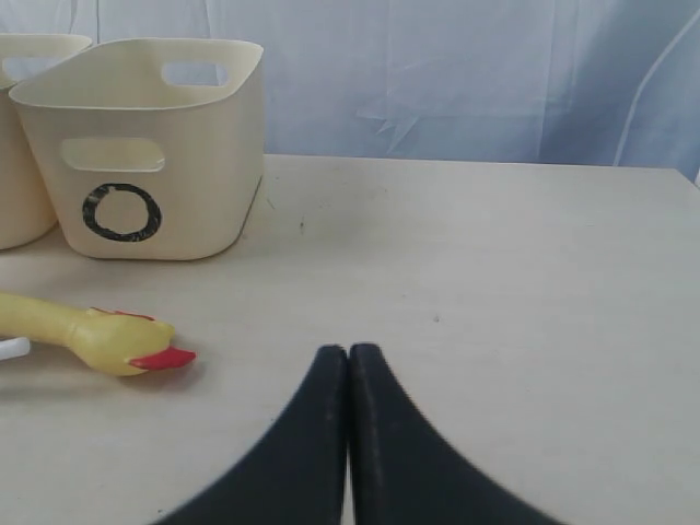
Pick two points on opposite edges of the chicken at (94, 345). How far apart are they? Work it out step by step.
Actual size ≈ 3.8 cm
Opposite edges: (91, 366), (100, 310)
Size in pixels = sqrt((100 - 91)^2 + (366 - 310)^2) = 57 px
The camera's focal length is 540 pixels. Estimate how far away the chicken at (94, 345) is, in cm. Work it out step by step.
Distance from the camera = focal length * actual size / size in pixels = 540 * 3.8 / 57 = 36.0 cm
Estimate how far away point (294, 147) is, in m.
0.816
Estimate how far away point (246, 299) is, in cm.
44.3
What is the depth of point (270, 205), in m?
0.580
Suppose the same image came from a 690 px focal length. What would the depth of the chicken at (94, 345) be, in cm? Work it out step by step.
Distance from the camera = focal length * actual size / size in pixels = 690 * 3.8 / 57 = 46.0 cm
